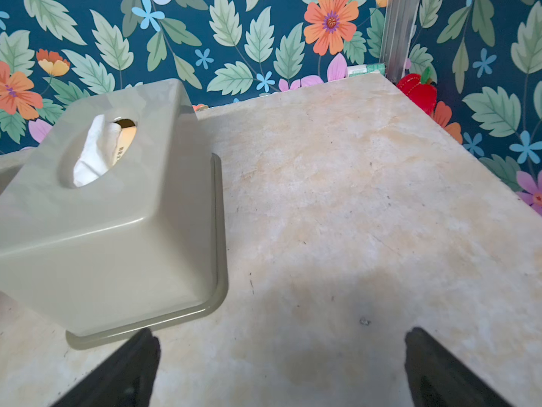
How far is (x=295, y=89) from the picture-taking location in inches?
17.35

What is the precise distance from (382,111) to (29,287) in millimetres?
400

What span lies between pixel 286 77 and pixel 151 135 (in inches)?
11.94

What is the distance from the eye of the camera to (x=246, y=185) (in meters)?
0.287

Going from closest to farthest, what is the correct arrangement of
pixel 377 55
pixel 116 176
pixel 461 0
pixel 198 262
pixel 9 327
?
pixel 116 176 → pixel 198 262 → pixel 9 327 → pixel 461 0 → pixel 377 55

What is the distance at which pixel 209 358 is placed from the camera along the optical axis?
0.178 meters

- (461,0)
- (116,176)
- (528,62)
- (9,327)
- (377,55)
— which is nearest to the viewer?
(116,176)

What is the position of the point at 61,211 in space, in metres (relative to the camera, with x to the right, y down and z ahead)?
(-0.122, 0.004, 0.146)

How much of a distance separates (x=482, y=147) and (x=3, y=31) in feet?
2.088

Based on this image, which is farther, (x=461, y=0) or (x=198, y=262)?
(x=461, y=0)

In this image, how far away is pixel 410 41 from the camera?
401mm

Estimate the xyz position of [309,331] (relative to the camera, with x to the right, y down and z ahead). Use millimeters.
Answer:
(27, 84, 183)

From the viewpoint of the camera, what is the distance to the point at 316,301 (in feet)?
0.642

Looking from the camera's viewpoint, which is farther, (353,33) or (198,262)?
(353,33)

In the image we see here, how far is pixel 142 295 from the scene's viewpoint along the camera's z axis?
176mm

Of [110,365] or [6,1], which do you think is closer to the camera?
[110,365]

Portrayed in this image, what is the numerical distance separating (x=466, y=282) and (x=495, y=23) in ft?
0.884

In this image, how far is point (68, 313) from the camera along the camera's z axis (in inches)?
6.81

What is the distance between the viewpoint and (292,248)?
8.94 inches

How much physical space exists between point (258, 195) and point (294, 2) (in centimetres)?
27.7

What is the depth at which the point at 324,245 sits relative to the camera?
0.226 meters

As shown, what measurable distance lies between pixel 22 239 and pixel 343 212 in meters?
0.233

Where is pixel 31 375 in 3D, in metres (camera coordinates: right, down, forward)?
(-0.174, 0.116, 0.183)
